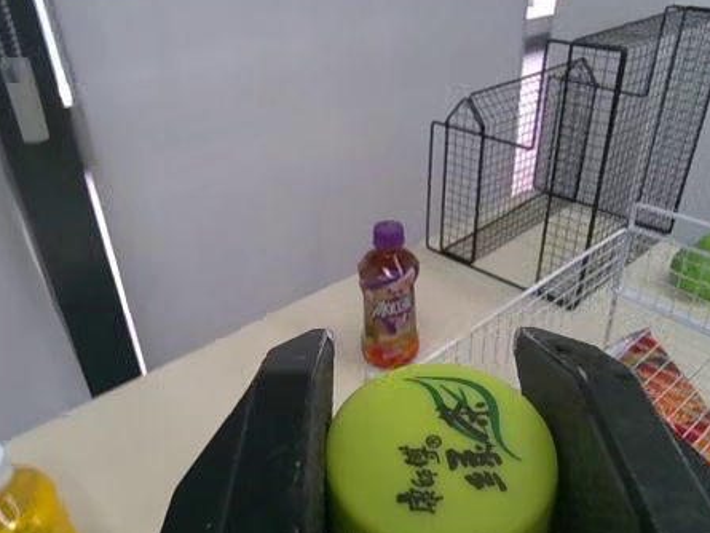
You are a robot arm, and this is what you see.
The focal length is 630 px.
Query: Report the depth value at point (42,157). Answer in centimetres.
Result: 65.2 centimetres.
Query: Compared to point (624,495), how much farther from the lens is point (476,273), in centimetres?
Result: 74.7 centimetres.
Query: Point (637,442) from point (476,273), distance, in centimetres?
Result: 75.2 centimetres.
